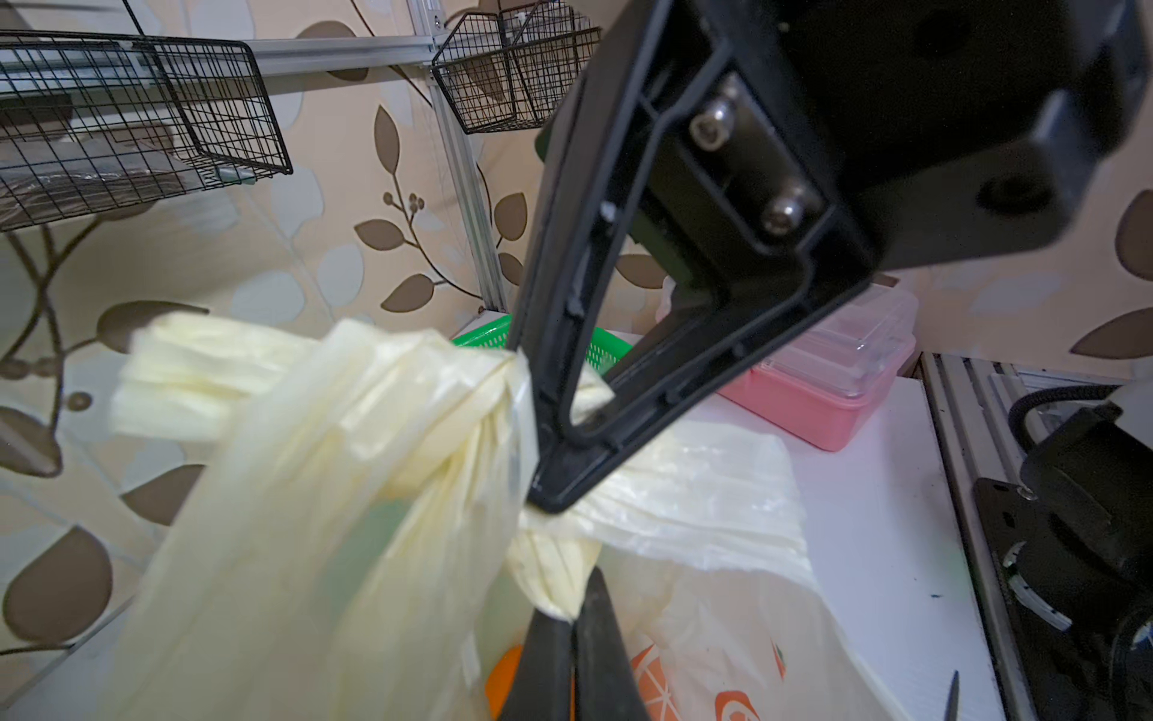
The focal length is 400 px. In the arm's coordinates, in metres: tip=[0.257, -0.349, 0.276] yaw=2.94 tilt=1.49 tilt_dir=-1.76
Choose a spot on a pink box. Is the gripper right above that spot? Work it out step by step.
Pink box: pixel (823, 384)
Where the gripper would land: (575, 586)
Offset right in the image ≈ 0.228 m
Offset up in the image ≈ 0.275 m
Image right, in the arm's axes = (cos(yaw), sin(yaw)) = (cos(2.94), sin(2.94)) = (-0.980, 0.200)
Image up, in the arm's axes = (-sin(yaw), cos(yaw)) = (-0.200, -0.980)
Move = offset right × image right + offset up × image up = 0.228 × (-0.980, 0.200) + 0.275 × (-0.200, -0.980) = (-0.278, -0.224) m
Goal = tip + move = (0.257, -0.349) + (-0.278, -0.224) = (-0.021, -0.573) m
Distance to move = √((-0.278)² + (-0.224)²) = 0.357 m
Lined up (within 0.02 m)? 0.357 ≥ 0.02, so no
